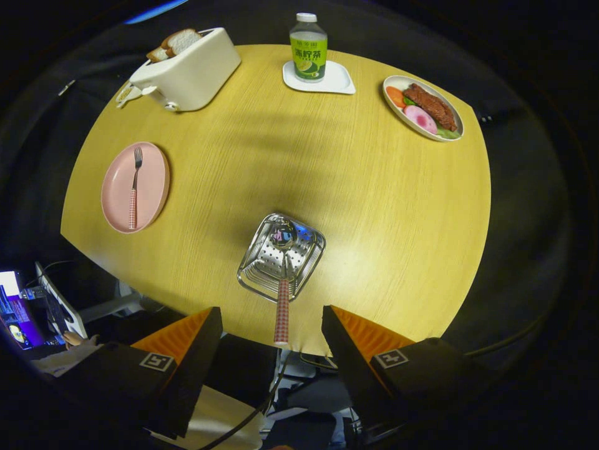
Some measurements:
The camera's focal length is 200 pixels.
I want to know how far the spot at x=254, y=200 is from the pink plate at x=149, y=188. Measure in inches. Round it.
9 inches.
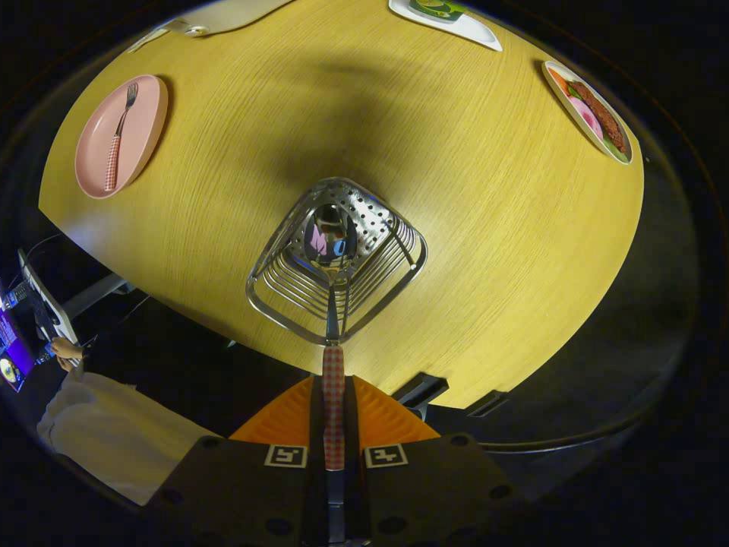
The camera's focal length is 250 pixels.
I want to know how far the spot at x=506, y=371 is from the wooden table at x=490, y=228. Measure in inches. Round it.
10 inches.
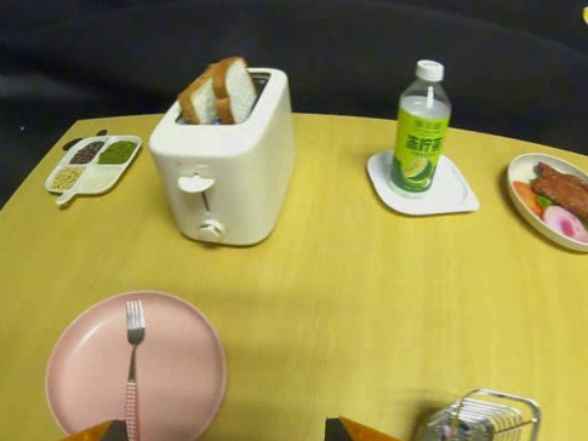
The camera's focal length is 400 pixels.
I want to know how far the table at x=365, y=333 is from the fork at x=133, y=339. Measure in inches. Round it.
10 inches.
